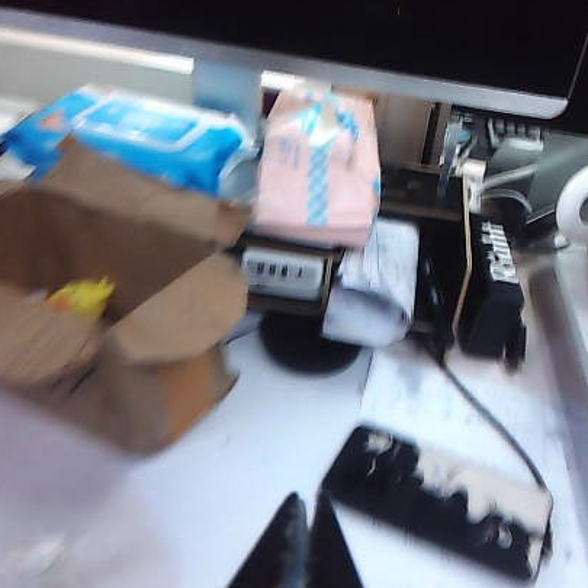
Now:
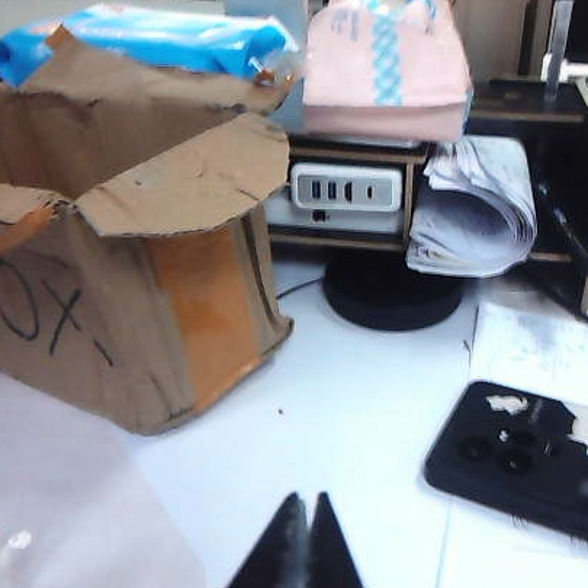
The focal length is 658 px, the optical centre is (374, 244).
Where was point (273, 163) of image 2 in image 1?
[236, 297]
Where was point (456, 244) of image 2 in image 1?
[356, 325]
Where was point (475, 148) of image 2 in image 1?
[378, 246]
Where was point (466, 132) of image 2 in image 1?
[374, 224]
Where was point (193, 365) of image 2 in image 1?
[172, 414]
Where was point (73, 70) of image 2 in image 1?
[79, 172]
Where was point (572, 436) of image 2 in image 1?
[415, 472]
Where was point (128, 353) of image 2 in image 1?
[131, 412]
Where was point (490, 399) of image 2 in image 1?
[367, 442]
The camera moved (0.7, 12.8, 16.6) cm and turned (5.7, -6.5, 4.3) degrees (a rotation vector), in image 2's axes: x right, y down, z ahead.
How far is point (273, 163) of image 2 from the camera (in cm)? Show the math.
Same point in image 1: (236, 297)
Lens distortion: small
With the camera's turn undone = (236, 297) rotated by (-5.7, 6.5, -4.3) degrees = (318, 370)
Disparity in y = 370 - 163 = 207 px
Pixels from centre = 370 - 244 = 126 px
Depth = (focal length * move down - pixels from centre * move ahead) / disparity = (658 * 12.8 - 126 * 16.6) / 207 = (8422.4 - 2091.6) / 207 = 6330.8 / 207 = 30.6 cm
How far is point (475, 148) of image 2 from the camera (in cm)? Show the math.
Same point in image 1: (378, 246)
Lens distortion: small
With the camera's turn undone = (378, 246) rotated by (-5.7, 6.5, -4.3) degrees = (456, 309)
Disparity in y = 309 - 148 = 161 px
Pixels from centre = 309 - 244 = 65 px
Depth = (focal length * move down - pixels from centre * move ahead) / disparity = (658 * 12.8 - 65 * 16.6) / 161 = (8422.4 - 1079) / 161 = 7343.4 / 161 = 45.6 cm
